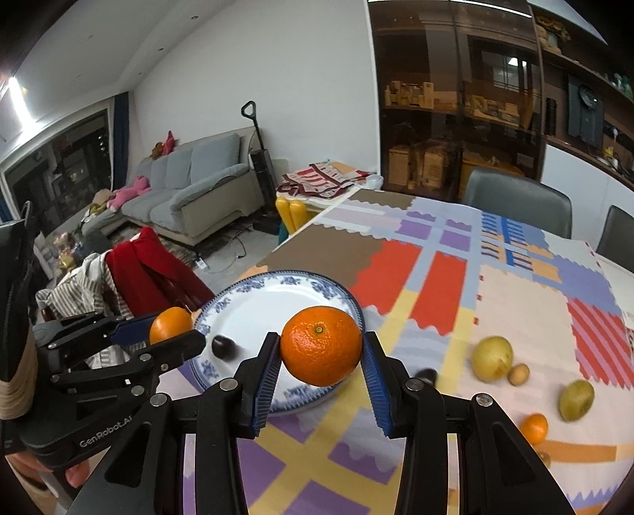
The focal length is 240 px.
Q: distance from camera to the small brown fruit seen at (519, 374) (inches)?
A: 7.0
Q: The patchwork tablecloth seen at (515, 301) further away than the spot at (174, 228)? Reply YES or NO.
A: NO.
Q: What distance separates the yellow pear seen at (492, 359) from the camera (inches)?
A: 7.2
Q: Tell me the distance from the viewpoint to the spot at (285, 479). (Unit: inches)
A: 6.1
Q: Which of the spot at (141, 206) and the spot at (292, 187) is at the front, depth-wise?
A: spot at (292, 187)
